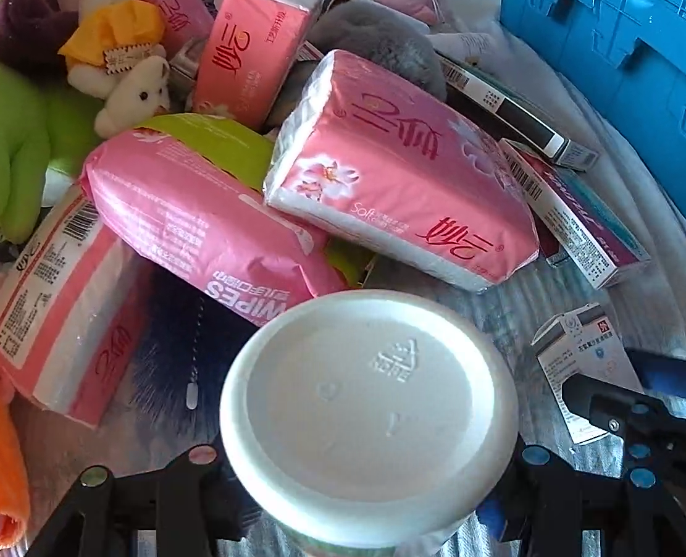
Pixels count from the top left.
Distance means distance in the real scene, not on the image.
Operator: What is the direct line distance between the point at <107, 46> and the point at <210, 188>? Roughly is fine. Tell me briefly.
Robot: Roughly 12 cm.
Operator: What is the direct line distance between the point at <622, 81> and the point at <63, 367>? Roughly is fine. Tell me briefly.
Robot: Roughly 46 cm.
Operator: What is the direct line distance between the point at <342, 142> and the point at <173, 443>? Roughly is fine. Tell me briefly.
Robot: Roughly 14 cm.
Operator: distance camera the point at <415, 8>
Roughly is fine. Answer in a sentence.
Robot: The point at <415, 8> sits about 37 cm away.
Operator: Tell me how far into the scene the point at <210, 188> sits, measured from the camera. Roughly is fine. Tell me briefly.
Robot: Roughly 14 cm from the viewpoint.
